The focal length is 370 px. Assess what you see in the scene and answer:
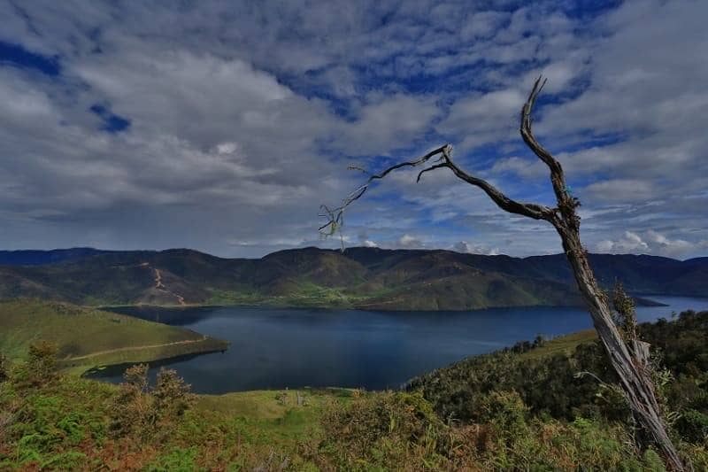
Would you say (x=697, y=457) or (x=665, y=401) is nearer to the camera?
(x=665, y=401)

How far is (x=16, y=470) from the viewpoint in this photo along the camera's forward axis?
8.46 m

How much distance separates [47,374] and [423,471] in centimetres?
1976

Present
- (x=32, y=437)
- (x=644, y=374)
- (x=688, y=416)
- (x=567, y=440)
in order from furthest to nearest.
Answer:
(x=32, y=437)
(x=688, y=416)
(x=567, y=440)
(x=644, y=374)

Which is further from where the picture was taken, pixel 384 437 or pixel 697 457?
pixel 384 437

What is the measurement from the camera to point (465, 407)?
50312 millimetres

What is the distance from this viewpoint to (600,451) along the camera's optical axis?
630 centimetres

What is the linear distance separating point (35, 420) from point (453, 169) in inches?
584

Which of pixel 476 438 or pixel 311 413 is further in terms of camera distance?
pixel 311 413

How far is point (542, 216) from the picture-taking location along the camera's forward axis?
5.13 meters

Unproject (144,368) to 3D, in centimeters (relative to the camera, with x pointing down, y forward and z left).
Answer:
(677, 1883, 1068)

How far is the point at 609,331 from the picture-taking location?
15.9 ft

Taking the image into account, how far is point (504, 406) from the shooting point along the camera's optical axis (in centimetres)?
1177

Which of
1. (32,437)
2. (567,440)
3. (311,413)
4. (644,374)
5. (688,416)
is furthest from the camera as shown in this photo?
(311,413)

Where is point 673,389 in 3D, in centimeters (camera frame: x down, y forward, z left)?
(878, 2116, -1829)

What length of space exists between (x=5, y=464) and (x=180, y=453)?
3780mm

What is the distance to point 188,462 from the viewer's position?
29.6 feet

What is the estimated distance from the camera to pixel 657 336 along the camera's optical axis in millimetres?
51250

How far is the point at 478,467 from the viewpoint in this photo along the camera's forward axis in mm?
7316

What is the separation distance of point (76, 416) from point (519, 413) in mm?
14486

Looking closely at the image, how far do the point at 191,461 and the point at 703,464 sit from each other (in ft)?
33.6

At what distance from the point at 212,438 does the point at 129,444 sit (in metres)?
4.39

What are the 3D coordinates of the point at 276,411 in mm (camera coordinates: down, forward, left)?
(34923, 73562, 15433)
